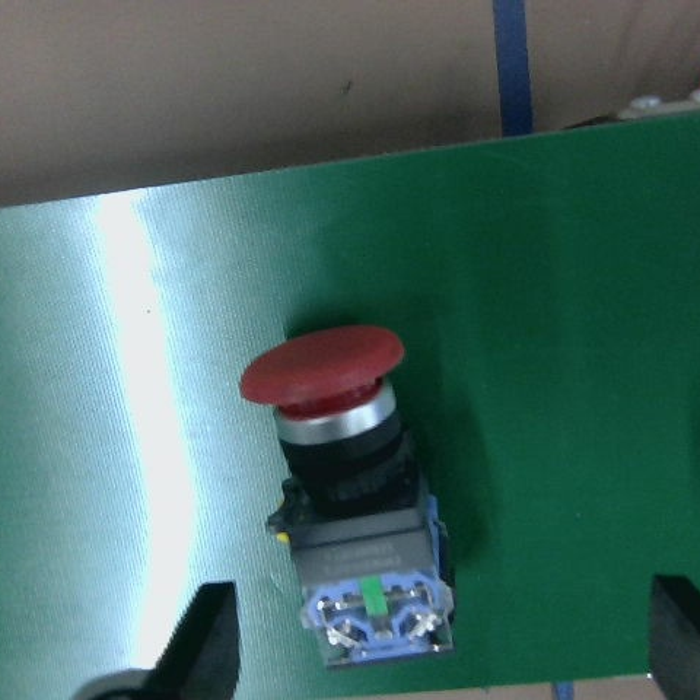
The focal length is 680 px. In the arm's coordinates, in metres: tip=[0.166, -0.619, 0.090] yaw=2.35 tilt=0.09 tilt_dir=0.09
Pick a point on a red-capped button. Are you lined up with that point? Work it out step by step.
Red-capped button: at (325, 371)
Spot straight below the gripper: (439, 594)
Offset right in the image ≈ -0.024 m
Offset up in the image ≈ 0.056 m
Image right, in the arm's axes = (cos(yaw), sin(yaw)) = (cos(2.35), sin(2.35)) = (-0.703, 0.711)
Image up, in the arm's axes = (-sin(yaw), cos(yaw)) = (-0.711, -0.703)
Move = offset right × image right + offset up × image up = -0.024 × (-0.703, 0.711) + 0.056 × (-0.711, -0.703) = (-0.023, -0.056) m
New position = tip + move = (0.166, -0.619) + (-0.023, -0.056) = (0.143, -0.675) m
Distance to move = √((-0.023)² + (-0.056)²) = 0.061 m
Lined up (within 0.02 m)? 0.061 ≥ 0.02, so no
